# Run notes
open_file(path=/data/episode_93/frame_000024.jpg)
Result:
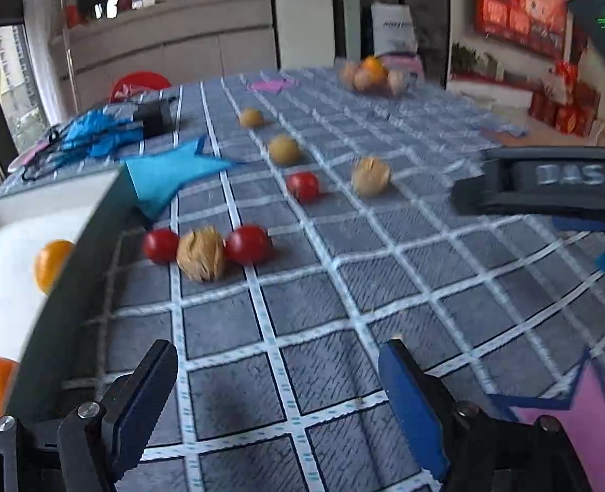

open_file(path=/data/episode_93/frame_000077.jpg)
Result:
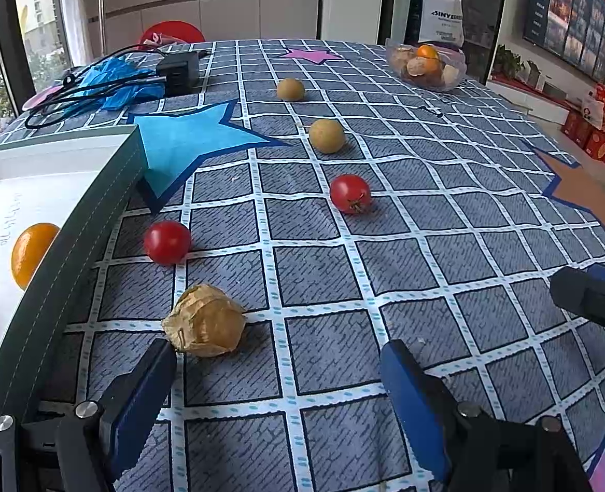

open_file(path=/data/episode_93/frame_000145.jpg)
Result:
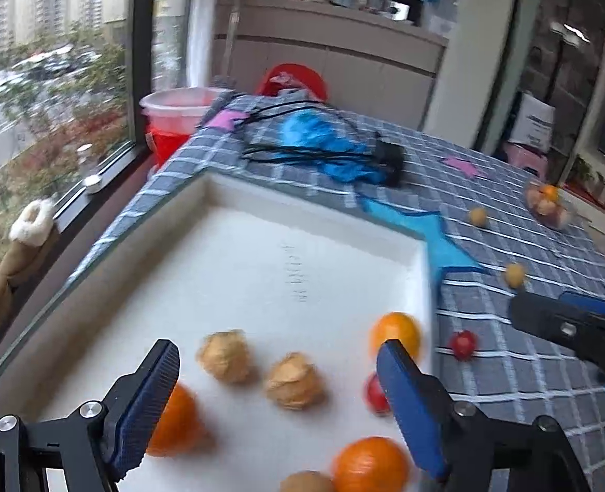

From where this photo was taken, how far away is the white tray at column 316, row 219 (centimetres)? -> approximately 27.4 cm
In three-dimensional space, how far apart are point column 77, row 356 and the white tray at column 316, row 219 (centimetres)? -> approximately 21.2 cm
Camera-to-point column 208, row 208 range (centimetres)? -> approximately 28.1 cm
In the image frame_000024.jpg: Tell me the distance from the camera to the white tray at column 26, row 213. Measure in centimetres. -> approximately 22.2 cm
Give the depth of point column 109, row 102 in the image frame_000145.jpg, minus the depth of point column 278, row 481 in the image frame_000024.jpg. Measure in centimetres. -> 90.3 cm
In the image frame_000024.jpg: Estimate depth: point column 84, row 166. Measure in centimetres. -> approximately 31.3 cm
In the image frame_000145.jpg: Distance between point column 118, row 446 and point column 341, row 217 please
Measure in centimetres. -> approximately 23.6 cm
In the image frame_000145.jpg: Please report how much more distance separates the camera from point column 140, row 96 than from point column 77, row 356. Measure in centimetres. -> approximately 93.0 cm
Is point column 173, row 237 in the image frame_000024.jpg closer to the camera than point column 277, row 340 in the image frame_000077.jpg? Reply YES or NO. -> NO
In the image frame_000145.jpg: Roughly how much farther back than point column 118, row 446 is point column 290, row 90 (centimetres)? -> approximately 110.9 cm
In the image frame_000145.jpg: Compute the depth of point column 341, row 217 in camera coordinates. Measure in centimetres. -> approximately 26.7 cm
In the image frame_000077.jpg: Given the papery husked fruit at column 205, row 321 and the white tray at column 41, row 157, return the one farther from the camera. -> the white tray
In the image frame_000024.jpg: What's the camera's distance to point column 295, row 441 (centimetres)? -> approximately 10.3 cm
